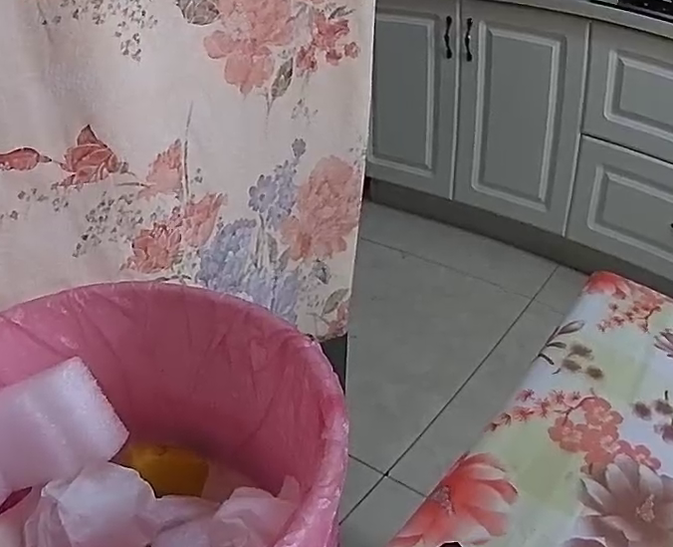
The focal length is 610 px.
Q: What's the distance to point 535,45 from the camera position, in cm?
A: 156.6cm
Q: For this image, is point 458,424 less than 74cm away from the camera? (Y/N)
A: N
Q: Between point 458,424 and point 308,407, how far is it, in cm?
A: 99.5cm
